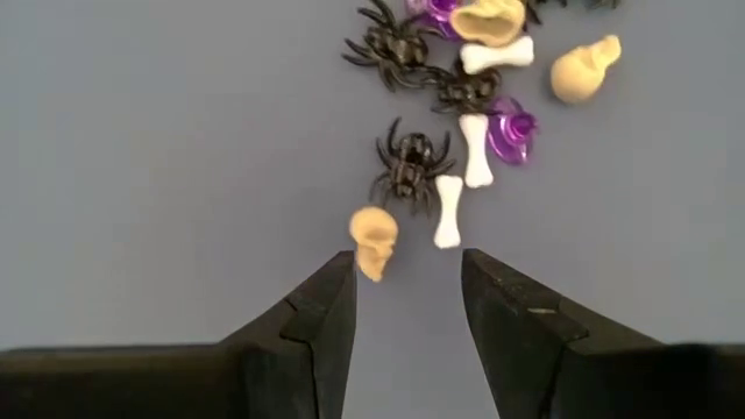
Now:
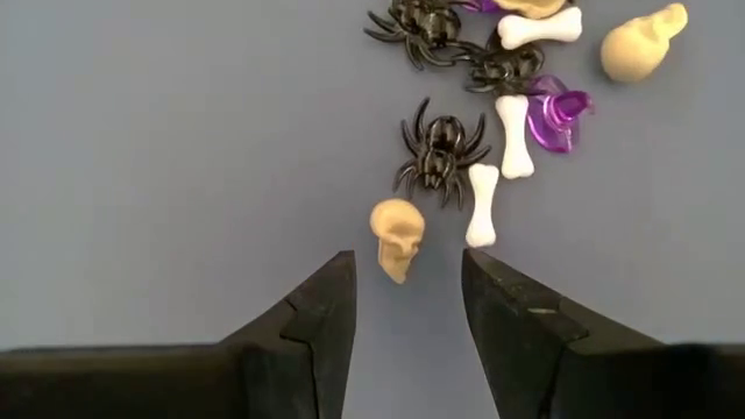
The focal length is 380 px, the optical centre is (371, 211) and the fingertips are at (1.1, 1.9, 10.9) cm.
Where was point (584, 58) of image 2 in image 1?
[537, 81]
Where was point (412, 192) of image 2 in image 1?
[386, 200]
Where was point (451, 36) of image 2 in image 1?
[420, 61]
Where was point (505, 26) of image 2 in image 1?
[466, 53]
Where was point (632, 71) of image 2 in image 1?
[576, 94]
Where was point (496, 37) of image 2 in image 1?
[459, 63]
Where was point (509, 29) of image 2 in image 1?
[470, 56]
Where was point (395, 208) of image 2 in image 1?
[371, 215]
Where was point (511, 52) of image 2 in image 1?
[472, 76]
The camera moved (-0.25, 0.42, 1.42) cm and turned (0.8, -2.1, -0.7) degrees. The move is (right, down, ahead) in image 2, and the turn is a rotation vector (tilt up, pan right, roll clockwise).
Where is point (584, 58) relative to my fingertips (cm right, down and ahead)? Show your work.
Same point in image 1: (537, 81)
Lens distortion: small
Without the rotation = (537, 81) rotated by (-0.8, 2.1, 0.7) degrees = (555, 87)
Shift in x = 555 - 584 = -29 px
Pixels from centre = 555 - 371 = 184 px
Depth = (focal length * move right - pixels from centre * move ahead) / shift = (380 * (-0.25) - 184 * 1.42) / (-29) = (-95 - 261.28) / (-29) = -356.28 / (-29) = 12.3 cm
Right of the camera = (x - centre x) * depth / focal length = (584 - 371) * 12.3 / 380 = 6.9 cm
Down from the camera = (y - centre y) * depth / focal length = (58 - 211) * 12.3 / 380 = -5.0 cm
Offset = (right, down, depth) - fingertips = (6.9, -5.0, 12.3) - (1.1, 1.9, 10.9) = (5.8, -6.9, 1.4) cm
If I closed now, would that point be between the fingertips? no
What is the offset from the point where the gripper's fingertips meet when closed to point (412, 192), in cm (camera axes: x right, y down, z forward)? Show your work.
Same point in image 1: (386, 200)
Lens distortion: small
Without the rotation = (386, 200) rotated by (-0.8, 2.1, 0.7) degrees = (400, 206)
Shift in y = 206 - 192 = 14 px
Pixels from centre = 206 - 211 = -5 px
Depth = (focal length * move down - pixels from centre * move ahead) / shift = (380 * 0.42 - (-5) * 1.42) / 14 = (159.6 - (-7.1)) / 14 = 166.7 / 14 = 11.9 cm
Right of the camera = (x - centre x) * depth / focal length = (412 - 371) * 11.9 / 380 = 1.3 cm
Down from the camera = (y - centre y) * depth / focal length = (192 - 211) * 11.9 / 380 = -0.6 cm
Offset = (right, down, depth) - fingertips = (1.3, -0.6, 11.9) - (1.1, 1.9, 10.9) = (0.2, -2.5, 1.0) cm
If I closed now, would that point be between the fingertips? no
